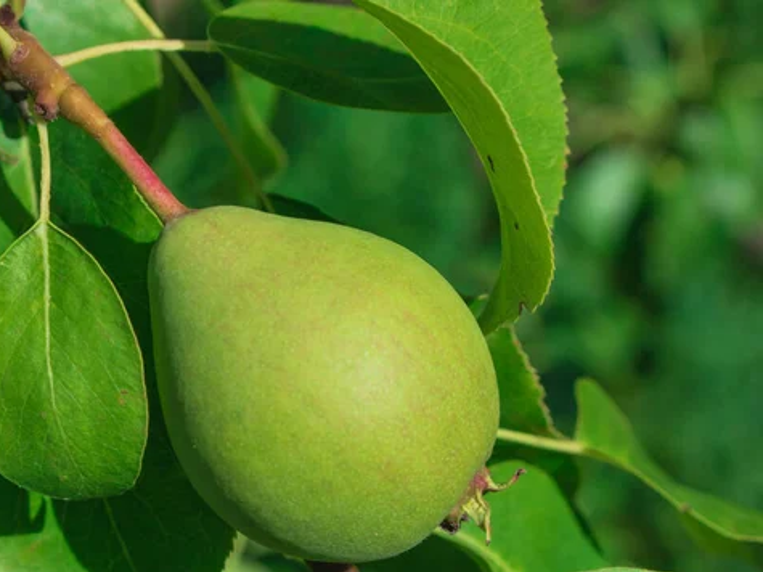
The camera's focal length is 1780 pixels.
How far is the green pear from where the picture was taken?
[A] 11.7 in
[B] 6.8 in
Answer:
[A]
Range to the spot at pixel (336, 379)?
[A] 54.4 in
[B] 11.7 in
[C] 25.2 in
[D] 5.4 in
Answer:
[B]
From the viewpoint of this shot, is the green leaf near (53, 373) under 20 in away?
[A] No
[B] Yes
Answer:
[B]
Is the spot at pixel (285, 423) less than 5 in out from the lens?
[A] No
[B] Yes
Answer:
[A]
what depth is the spot at pixel (426, 497) at
[A] 12.1 in
[B] 8.6 in
Answer:
[A]
